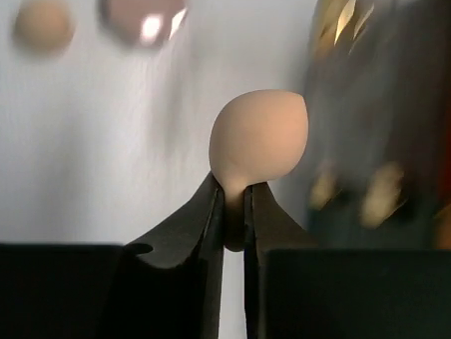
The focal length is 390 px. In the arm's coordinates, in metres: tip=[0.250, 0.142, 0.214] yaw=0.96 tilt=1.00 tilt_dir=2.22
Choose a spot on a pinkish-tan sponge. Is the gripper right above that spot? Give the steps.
Pinkish-tan sponge: pixel (259, 134)
Going straight down, the gripper lands at: (144, 162)
Offset right in the image ≈ -0.004 m
Offset up in the image ≈ 0.016 m
Image right, in the arm's axes = (cos(yaw), sin(yaw)) = (cos(0.96), sin(0.96)) = (0.574, 0.819)
Image up, in the arm's axes = (-sin(yaw), cos(yaw)) = (-0.819, 0.574)
Move = offset right * image right + offset up * image up = -0.004 * (0.574, 0.819) + 0.016 * (-0.819, 0.574) = (-0.015, 0.006) m
New position = tip + move = (0.250, 0.142) + (-0.015, 0.006) = (0.235, 0.148) m
Distance to move = sqrt((-0.015)^2 + 0.006^2) = 0.016 m
Lined up (within 0.02 m)? 0.016 < 0.02, so yes
